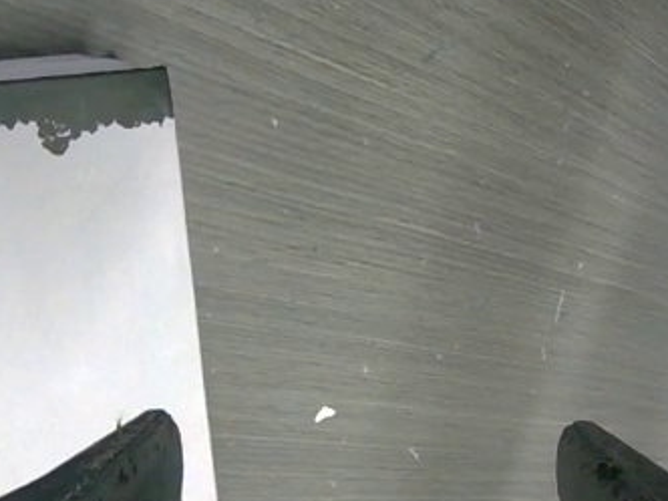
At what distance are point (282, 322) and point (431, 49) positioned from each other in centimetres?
13.0

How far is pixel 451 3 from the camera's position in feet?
1.221

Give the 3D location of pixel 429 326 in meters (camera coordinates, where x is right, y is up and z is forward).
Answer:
(0.046, -0.037, 0.411)

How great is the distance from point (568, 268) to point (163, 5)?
0.258 metres

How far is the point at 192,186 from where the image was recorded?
1.061ft

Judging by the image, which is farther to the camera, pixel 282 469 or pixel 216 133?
pixel 282 469

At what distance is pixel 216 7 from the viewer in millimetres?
312

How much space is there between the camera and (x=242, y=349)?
35.2cm

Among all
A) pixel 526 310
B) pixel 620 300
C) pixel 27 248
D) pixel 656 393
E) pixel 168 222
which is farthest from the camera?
pixel 656 393

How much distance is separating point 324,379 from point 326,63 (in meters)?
0.134

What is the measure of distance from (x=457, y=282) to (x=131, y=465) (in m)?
0.310

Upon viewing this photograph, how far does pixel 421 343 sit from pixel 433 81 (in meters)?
0.120

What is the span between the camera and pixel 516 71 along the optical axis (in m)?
0.403

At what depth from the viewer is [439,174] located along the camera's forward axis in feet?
1.284

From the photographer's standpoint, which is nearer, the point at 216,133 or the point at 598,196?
the point at 216,133

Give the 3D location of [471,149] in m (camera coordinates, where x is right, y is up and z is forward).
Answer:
(0.063, 0.045, 0.398)

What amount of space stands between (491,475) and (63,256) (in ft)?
0.954

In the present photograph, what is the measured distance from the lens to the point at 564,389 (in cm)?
48.4

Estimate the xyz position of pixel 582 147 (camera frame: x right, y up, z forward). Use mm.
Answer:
(127, 52, 442)

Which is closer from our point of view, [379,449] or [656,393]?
[379,449]

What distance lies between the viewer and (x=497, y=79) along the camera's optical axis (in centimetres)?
39.8

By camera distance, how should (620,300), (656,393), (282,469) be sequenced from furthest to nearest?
(656,393)
(620,300)
(282,469)

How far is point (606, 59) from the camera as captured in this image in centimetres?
43.6
